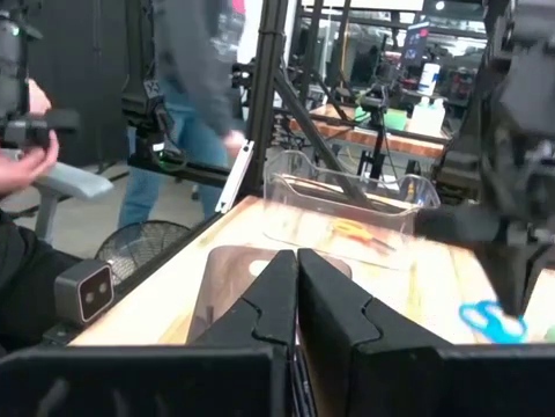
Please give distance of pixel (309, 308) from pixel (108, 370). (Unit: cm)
5.9 cm
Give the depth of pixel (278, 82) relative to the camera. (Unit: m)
0.662 m
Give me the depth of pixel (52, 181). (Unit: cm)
56.2 cm
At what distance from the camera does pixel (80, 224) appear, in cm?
223.7 cm
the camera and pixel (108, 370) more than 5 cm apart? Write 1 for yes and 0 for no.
0
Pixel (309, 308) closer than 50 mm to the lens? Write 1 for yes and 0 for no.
0
